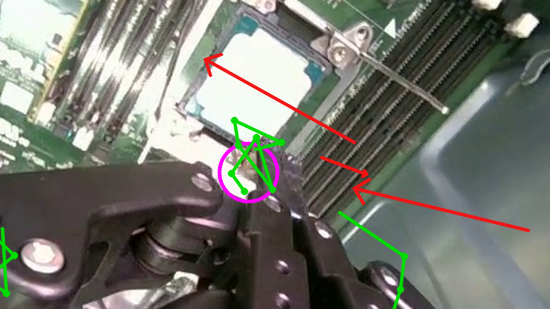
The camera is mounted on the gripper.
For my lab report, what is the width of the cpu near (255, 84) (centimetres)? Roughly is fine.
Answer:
4
